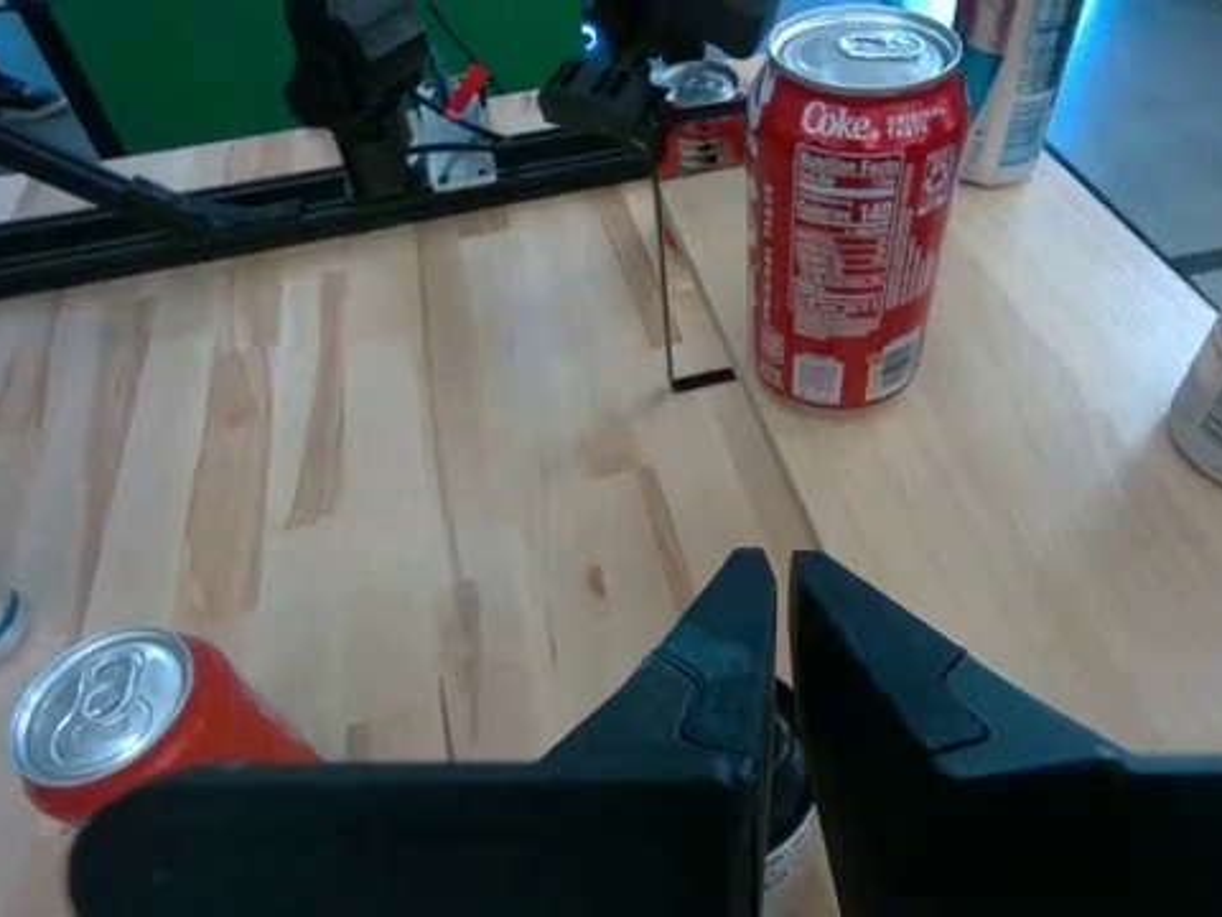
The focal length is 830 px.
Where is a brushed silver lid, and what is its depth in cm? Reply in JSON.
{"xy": [103, 701], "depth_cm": 26.9}
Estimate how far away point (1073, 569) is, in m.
0.260
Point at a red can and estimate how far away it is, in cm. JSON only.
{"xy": [856, 105], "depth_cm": 21.9}
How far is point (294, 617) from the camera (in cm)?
42.5
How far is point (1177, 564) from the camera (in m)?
0.260
